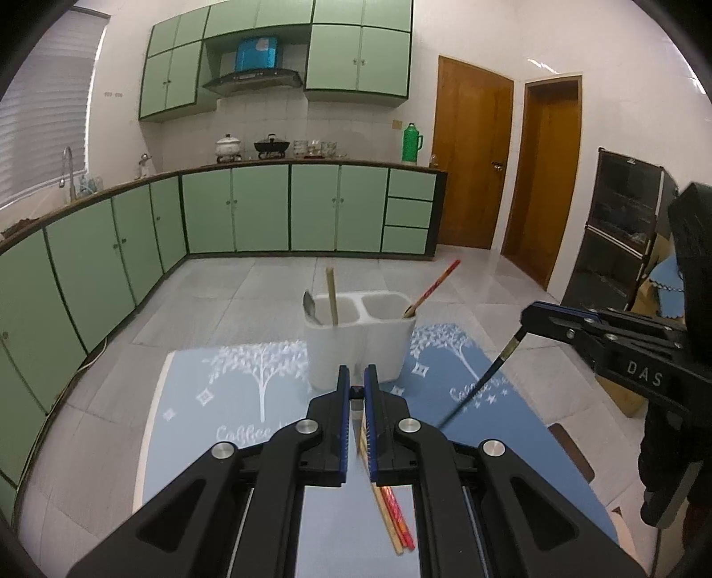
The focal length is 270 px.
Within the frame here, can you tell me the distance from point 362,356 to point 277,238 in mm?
1887

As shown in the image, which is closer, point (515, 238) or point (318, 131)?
point (318, 131)

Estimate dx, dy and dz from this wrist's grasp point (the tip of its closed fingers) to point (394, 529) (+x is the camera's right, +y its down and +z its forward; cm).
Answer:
(4.0, 20.1, 7.6)

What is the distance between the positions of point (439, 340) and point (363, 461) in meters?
0.286

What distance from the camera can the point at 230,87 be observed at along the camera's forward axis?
1543 mm

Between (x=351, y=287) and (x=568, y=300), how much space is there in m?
1.428

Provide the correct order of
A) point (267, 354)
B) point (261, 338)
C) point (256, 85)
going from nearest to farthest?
1. point (267, 354)
2. point (261, 338)
3. point (256, 85)

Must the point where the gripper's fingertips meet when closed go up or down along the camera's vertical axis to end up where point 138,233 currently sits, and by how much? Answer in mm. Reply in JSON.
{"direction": "up", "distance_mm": 460}

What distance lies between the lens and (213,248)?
2.034 m

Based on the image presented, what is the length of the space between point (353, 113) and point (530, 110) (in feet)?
6.035

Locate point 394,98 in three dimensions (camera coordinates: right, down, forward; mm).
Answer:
(297, -1583, 1678)

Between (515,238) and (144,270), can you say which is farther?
(515,238)

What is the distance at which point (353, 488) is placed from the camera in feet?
0.834

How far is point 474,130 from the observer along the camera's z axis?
2.132 m

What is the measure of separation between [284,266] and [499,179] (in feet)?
7.691

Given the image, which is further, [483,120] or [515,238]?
[515,238]

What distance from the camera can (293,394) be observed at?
0.371 meters

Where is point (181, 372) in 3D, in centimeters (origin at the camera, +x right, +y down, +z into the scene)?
(-28.6, 11.7, 37.0)

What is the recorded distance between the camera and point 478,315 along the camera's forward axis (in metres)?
1.555

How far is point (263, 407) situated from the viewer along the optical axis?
1.120ft

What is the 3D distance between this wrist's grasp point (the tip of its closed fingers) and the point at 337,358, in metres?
0.224

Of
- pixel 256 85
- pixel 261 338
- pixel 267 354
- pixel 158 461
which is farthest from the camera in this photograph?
pixel 256 85

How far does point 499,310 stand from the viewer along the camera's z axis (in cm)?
163.1

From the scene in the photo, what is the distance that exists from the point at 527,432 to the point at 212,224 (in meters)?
2.296

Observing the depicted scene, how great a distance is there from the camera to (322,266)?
201.0cm

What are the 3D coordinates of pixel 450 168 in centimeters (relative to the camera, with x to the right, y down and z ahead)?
(93.1, -131.0, 233.8)

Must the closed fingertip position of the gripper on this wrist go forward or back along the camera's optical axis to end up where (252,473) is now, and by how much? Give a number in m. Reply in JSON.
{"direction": "back", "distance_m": 0.072}
